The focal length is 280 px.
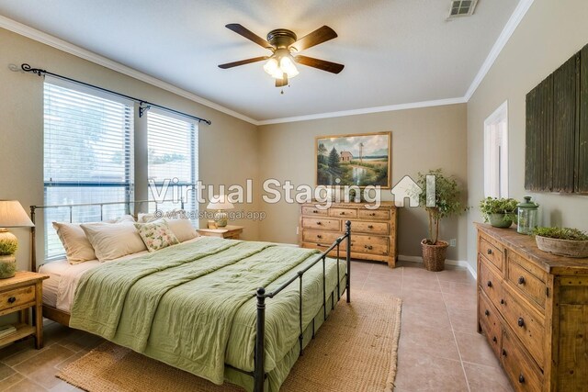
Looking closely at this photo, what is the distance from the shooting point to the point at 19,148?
97.9 inches

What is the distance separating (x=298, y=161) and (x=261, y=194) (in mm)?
1094

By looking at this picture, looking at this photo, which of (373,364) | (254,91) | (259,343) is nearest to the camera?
(259,343)

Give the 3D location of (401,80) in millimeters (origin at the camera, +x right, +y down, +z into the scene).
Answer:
(1413, -1515, 3646)

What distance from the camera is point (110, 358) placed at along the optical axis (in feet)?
6.97

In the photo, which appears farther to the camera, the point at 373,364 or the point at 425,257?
the point at 425,257

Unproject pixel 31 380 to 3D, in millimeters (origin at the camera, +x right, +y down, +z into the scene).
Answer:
(-1790, 1260, 1901)

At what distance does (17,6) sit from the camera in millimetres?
2211

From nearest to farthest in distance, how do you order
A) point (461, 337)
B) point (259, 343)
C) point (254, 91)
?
point (259, 343), point (461, 337), point (254, 91)

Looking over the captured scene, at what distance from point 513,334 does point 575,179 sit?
3.12 feet

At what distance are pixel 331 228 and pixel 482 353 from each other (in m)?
2.82

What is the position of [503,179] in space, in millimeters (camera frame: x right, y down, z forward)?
(2321, -184, 3094)

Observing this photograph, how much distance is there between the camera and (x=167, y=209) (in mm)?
3939

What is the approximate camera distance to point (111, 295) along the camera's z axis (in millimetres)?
2021

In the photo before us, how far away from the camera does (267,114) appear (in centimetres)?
538

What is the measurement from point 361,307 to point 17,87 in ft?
12.7

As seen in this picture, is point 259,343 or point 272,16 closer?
point 259,343

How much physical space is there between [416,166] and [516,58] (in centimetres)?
247

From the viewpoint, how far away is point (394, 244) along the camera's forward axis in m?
4.38

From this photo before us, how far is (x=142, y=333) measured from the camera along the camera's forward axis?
1813mm

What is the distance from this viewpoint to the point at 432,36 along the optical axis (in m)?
2.58

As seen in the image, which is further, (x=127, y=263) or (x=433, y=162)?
(x=433, y=162)

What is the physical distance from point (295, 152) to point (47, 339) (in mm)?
4419
